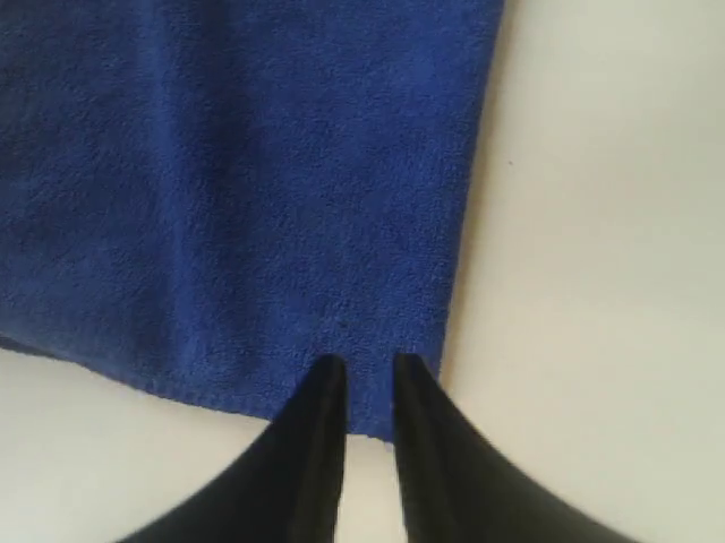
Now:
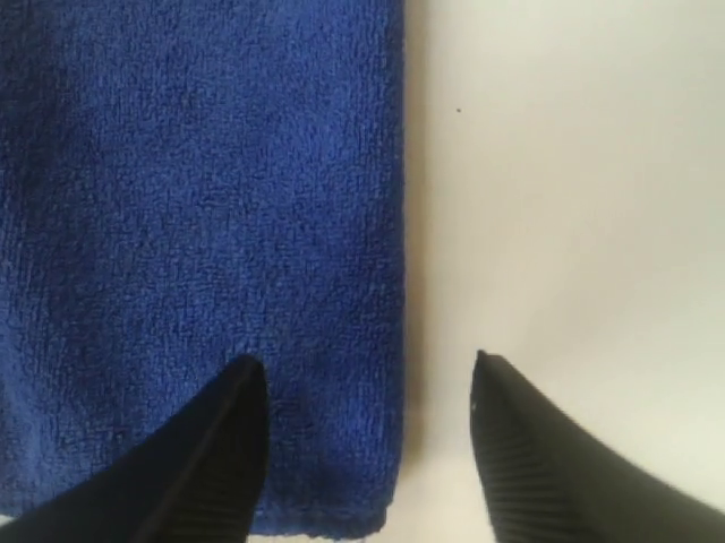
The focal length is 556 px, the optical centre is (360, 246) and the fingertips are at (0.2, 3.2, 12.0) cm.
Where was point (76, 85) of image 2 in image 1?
[255, 110]
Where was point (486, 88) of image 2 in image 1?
[532, 151]
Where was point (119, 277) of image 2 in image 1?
[264, 245]
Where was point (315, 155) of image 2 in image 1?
[409, 181]
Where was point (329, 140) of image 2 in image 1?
[420, 173]
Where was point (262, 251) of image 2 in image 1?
[360, 242]
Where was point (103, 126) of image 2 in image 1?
[269, 140]
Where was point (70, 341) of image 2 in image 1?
[228, 283]
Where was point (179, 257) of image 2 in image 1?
[305, 237]
